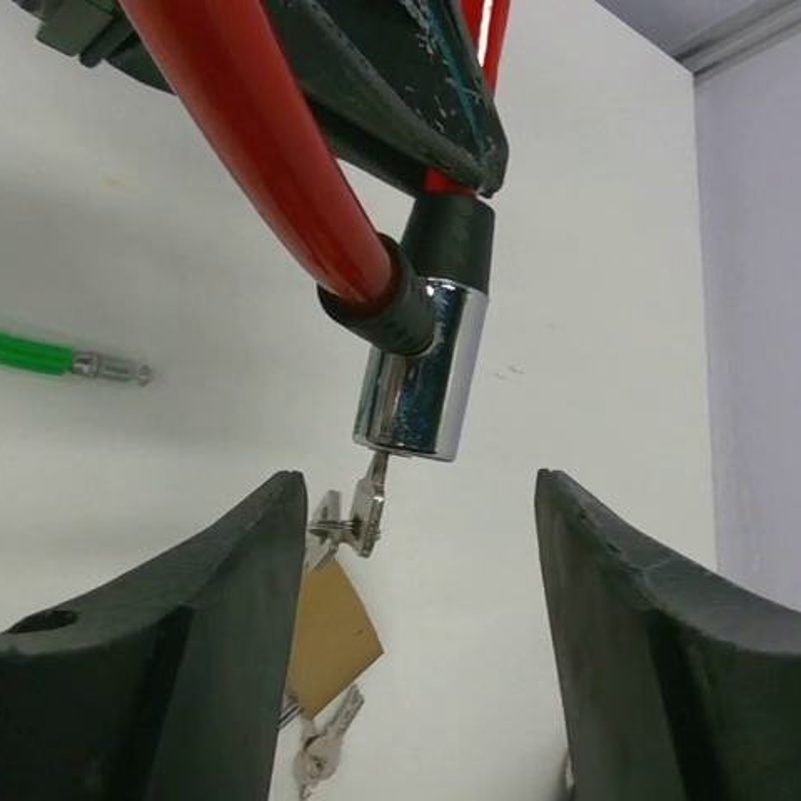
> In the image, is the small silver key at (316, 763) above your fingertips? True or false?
False
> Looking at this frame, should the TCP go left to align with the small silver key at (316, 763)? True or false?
True
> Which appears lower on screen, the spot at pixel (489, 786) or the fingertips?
The spot at pixel (489, 786)
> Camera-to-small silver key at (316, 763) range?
35 centimeters
